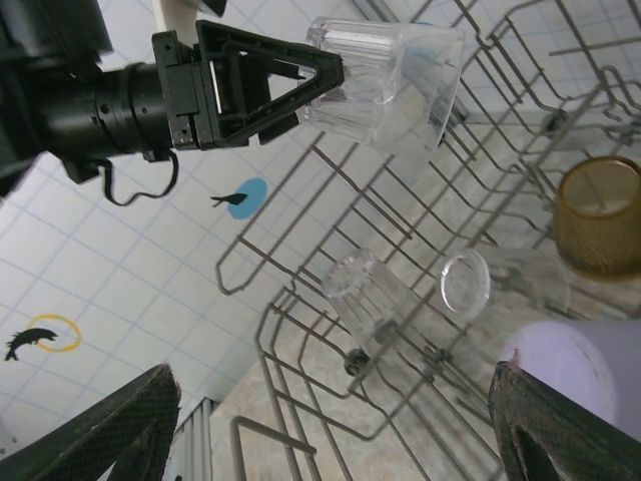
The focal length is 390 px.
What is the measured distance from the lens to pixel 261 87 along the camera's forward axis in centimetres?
24.1

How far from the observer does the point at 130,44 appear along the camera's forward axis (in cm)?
56.8

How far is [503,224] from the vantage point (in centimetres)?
47.5

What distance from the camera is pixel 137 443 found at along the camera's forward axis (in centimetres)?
8.0

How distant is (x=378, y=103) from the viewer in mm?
237

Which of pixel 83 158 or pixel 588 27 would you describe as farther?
pixel 588 27

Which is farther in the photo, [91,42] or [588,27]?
[588,27]

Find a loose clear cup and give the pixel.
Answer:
[364,292]

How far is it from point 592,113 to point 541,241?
18.0 centimetres

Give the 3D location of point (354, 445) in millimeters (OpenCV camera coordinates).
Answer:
(33, 229, 438)

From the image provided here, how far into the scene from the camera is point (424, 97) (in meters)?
0.236

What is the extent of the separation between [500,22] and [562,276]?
1.069ft

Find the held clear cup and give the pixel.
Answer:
[386, 85]

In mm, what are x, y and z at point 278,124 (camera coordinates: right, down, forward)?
(-35, -89, 299)

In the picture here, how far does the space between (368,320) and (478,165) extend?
0.329 m

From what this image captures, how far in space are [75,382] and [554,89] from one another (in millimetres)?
894

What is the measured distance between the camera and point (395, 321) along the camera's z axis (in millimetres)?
399

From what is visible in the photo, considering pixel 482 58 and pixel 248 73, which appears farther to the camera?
pixel 482 58

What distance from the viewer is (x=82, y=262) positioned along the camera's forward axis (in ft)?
2.082
